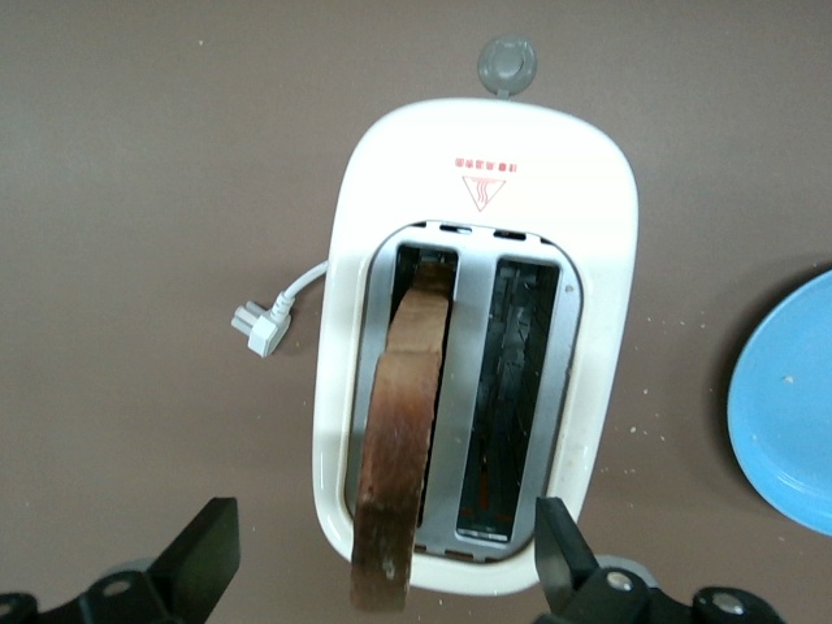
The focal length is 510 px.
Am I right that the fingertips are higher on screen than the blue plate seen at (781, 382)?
No.
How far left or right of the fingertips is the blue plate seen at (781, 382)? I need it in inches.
Roughly 10.2 inches right.
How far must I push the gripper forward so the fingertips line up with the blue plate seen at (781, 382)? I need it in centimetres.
18.2 centimetres in the pointing direction.
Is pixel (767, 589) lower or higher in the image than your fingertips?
Pixel (767, 589) is lower in the image.
